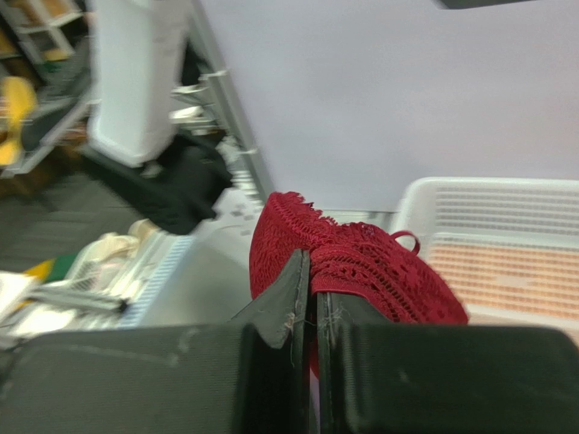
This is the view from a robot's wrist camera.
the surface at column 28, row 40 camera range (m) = 3.649
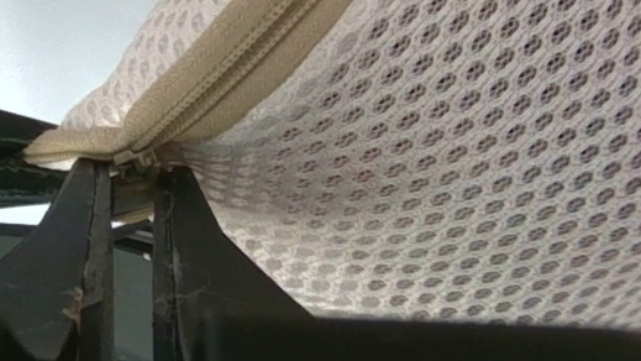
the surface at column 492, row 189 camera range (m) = 0.141
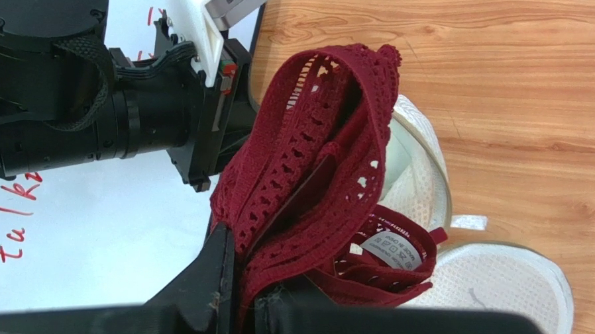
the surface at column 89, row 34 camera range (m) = 0.158
